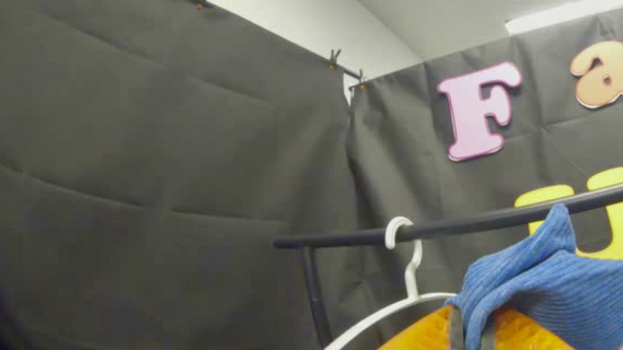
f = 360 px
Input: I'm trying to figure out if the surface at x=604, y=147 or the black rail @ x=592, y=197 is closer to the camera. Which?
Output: the black rail @ x=592, y=197
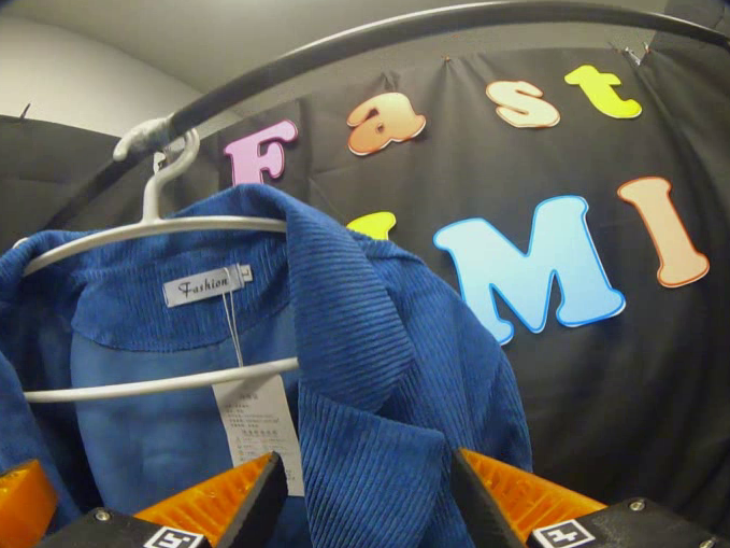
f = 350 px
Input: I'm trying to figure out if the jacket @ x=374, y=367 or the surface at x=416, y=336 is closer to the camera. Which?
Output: the jacket @ x=374, y=367
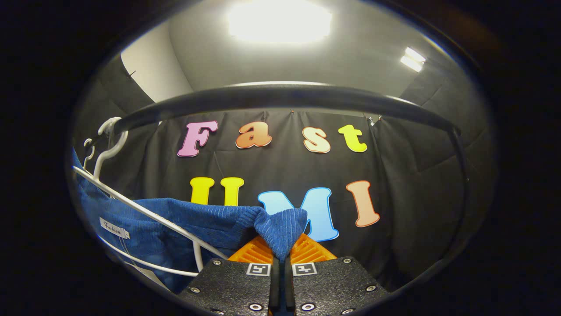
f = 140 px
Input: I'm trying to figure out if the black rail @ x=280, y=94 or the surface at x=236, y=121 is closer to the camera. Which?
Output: the black rail @ x=280, y=94
